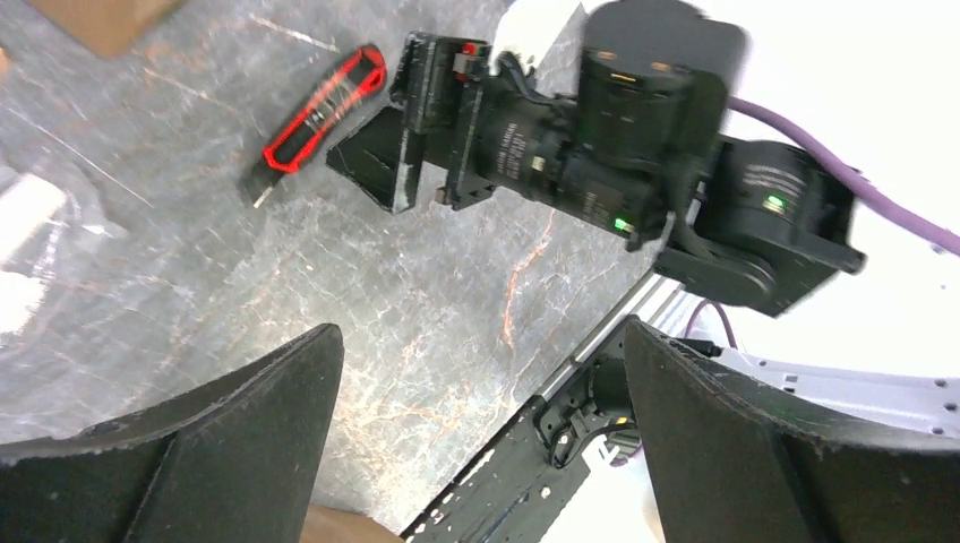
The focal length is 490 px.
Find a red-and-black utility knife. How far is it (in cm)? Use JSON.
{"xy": [351, 84], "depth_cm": 39.6}
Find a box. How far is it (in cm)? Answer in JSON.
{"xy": [104, 23], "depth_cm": 29.8}
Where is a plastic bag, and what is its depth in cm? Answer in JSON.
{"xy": [54, 226], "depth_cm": 29.1}
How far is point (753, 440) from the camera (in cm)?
7.7
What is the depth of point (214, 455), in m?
0.08
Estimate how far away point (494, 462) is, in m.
0.46
